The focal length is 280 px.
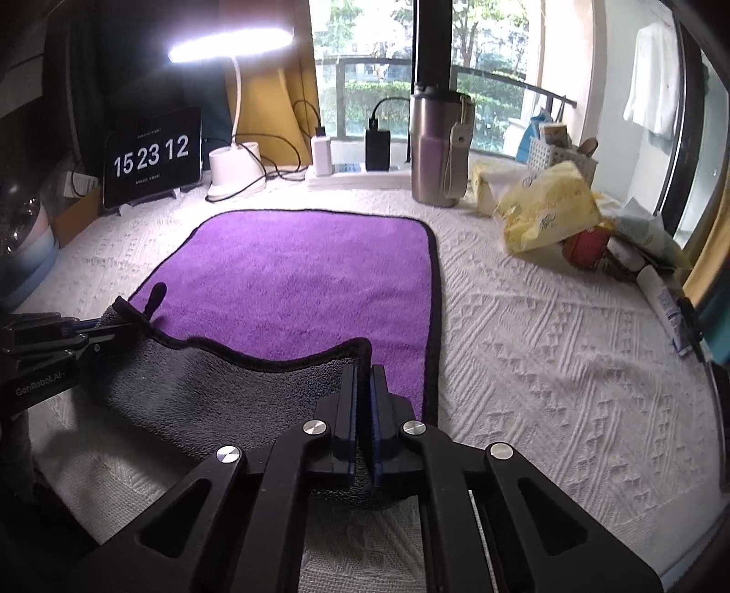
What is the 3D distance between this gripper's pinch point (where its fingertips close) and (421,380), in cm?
5.3

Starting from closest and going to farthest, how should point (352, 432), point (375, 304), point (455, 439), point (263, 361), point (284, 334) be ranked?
point (352, 432)
point (455, 439)
point (263, 361)
point (284, 334)
point (375, 304)

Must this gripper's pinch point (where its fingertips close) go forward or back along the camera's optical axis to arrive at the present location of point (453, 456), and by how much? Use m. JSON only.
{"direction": "back", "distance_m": 0.065}

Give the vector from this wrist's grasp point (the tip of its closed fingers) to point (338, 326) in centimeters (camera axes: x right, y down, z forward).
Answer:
(-1.7, -1.6, 6.9)

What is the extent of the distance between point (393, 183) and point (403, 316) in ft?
0.915

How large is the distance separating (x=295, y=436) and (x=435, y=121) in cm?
35.1

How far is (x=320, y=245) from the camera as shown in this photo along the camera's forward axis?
0.277 metres

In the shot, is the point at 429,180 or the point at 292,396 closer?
the point at 292,396

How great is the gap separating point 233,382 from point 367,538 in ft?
0.385

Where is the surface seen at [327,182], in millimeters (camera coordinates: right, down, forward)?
(-50, -176, 401)

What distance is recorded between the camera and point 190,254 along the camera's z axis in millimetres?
273

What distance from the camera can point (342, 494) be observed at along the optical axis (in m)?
0.105

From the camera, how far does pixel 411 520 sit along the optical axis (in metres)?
0.105

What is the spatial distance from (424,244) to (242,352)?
0.201 m

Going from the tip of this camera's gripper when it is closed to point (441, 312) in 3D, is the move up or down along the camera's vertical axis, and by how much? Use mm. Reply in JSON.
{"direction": "up", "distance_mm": 26}

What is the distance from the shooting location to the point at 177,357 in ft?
0.525

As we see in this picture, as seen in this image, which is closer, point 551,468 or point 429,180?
point 551,468

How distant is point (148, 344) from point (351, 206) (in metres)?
0.291

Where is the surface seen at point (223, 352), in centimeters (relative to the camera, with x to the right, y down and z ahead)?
(-9.1, 3.6, 17.0)

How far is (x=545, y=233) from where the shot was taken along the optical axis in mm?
232

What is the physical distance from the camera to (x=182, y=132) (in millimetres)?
397

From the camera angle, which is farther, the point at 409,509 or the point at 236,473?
the point at 409,509

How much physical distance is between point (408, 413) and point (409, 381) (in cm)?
7.7

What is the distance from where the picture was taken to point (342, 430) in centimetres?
7.8

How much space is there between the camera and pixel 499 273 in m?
0.250

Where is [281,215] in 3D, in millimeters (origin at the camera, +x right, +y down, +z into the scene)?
(-100, -104, 335)

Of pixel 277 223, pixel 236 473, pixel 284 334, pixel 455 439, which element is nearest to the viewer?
pixel 236 473
